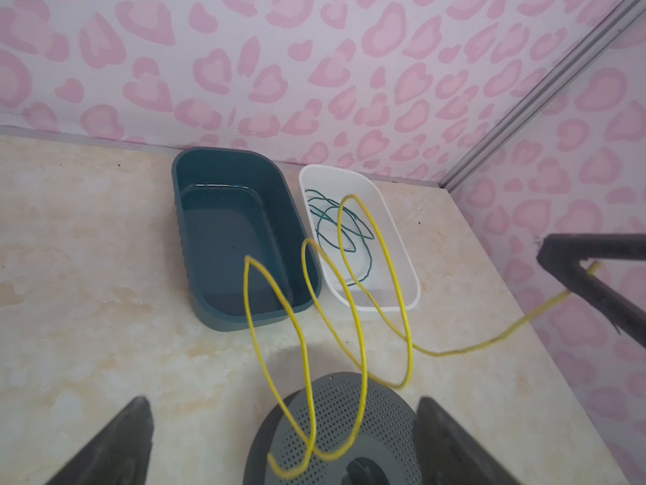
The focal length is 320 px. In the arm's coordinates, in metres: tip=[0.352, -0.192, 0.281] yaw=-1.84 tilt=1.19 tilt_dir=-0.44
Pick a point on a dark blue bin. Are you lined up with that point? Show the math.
Dark blue bin: pixel (236, 211)
Spot straight below the gripper: (162, 483)
Error right in the image ~ 0.041 m
Error up in the image ~ 0.316 m
Image right, in the arm's axes = (cos(yaw), sin(yaw)) = (cos(-1.84), sin(-1.84)) = (-0.266, -0.964)
Image up, in the arm's axes = (-sin(yaw), cos(yaw)) = (0.964, -0.266)
Move = error right * image right + error up * image up = 0.041 * (-0.266, -0.964) + 0.316 * (0.964, -0.266) = (0.294, -0.124) m
Target = tip + move = (0.352, -0.192) + (0.294, -0.124) = (0.646, -0.316) m
Distance to move = sqrt(0.294**2 + (-0.124)**2) = 0.319 m
Lined up (within 0.02 m)? 0.319 >= 0.02, so no
